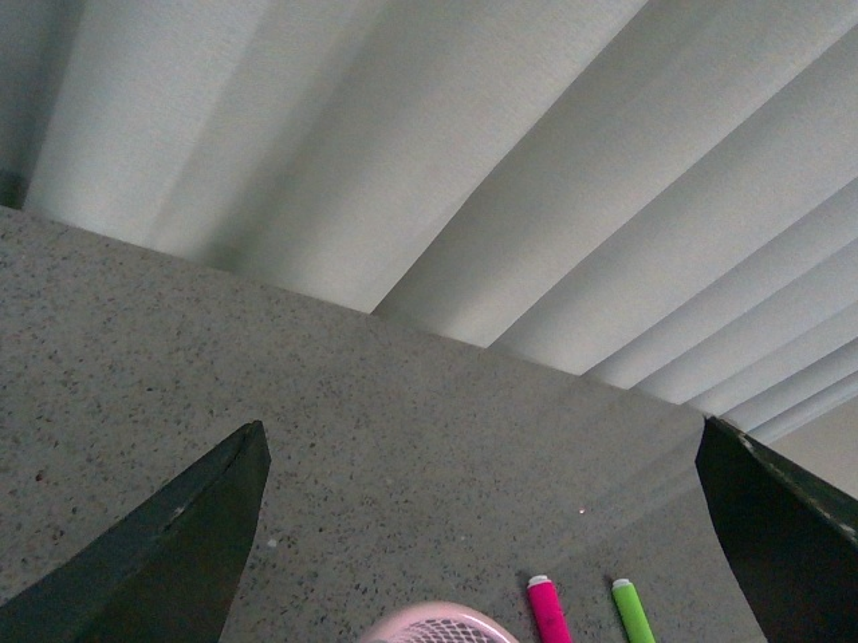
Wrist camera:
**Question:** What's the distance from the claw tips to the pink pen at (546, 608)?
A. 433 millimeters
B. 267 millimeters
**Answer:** B

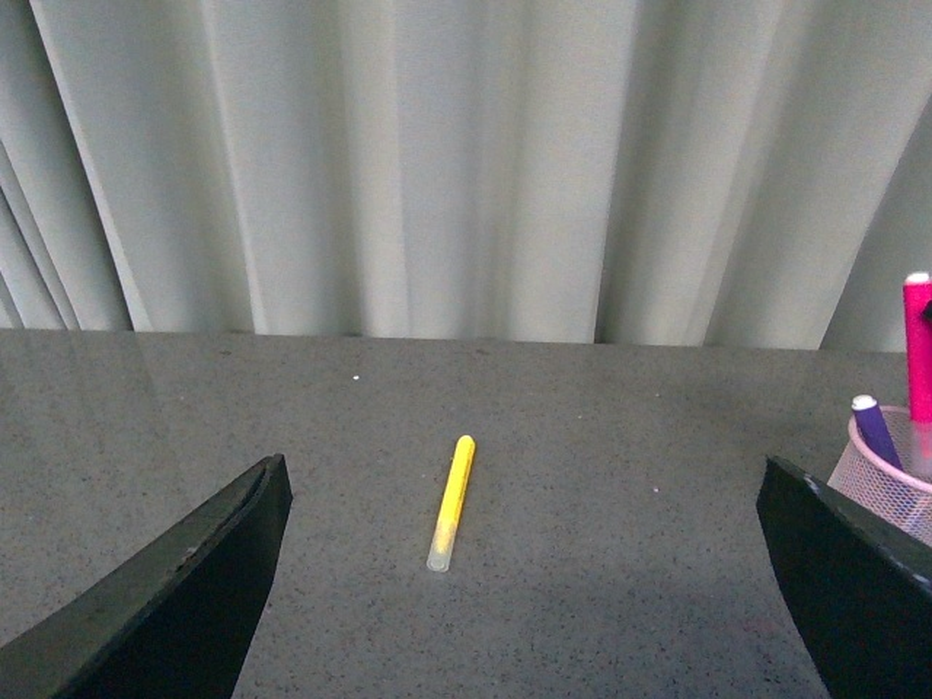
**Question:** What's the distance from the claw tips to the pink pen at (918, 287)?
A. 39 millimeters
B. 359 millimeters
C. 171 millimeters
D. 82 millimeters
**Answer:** B

